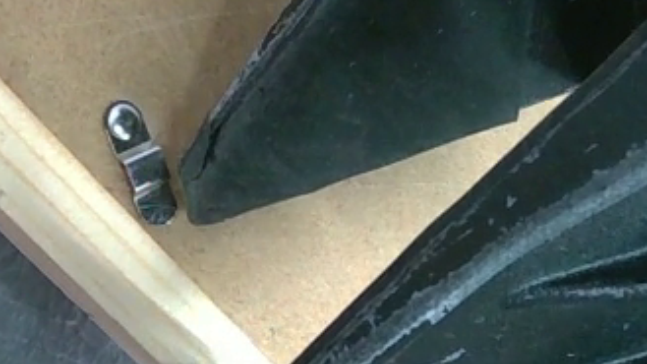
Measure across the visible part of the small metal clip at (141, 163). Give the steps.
Real span ~ 2.2 cm
Opposite edges: (118, 103), (164, 222)
Apparent span = sqrt((164 - 118)**2 + (222 - 103)**2) = 128 px
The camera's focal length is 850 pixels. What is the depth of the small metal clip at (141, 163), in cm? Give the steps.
Distance = focal length * real span / apparent span = 850 * 2.2 / 128 = 14.6 cm
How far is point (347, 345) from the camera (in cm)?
10.4
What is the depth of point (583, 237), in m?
0.094
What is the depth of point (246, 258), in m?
0.162
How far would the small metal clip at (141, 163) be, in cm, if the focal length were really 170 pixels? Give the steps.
Distance = focal length * real span / apparent span = 170 * 2.2 / 128 = 2.9 cm
